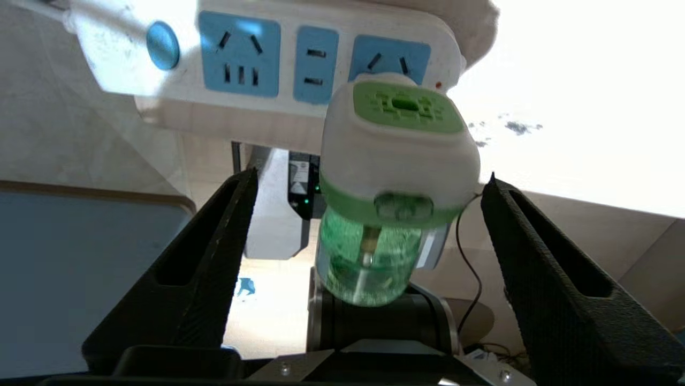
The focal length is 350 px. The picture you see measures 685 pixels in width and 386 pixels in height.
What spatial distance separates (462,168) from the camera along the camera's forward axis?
0.329 feet

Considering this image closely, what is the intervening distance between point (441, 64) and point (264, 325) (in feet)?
5.97

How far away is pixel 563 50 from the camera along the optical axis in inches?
7.40

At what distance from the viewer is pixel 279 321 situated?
1762mm

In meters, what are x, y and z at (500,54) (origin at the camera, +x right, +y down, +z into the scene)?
(0.088, -0.079, 0.188)

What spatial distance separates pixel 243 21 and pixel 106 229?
3.943ft

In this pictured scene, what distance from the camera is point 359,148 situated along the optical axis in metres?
0.10

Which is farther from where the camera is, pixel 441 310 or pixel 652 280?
pixel 652 280

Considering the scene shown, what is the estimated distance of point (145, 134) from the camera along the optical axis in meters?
1.07

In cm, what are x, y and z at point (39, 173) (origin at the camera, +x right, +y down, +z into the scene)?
(-101.2, -8.9, 116.4)

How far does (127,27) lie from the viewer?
142mm

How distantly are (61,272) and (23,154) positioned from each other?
44.2 centimetres

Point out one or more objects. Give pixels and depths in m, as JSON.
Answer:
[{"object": "power strip", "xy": [257, 64], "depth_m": 0.151}]

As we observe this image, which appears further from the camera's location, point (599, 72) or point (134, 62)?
point (599, 72)

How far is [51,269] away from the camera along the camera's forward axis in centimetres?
98.9

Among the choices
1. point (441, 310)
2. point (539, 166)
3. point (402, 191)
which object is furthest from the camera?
point (441, 310)

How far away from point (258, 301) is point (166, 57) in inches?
64.40

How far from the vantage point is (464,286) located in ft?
4.88
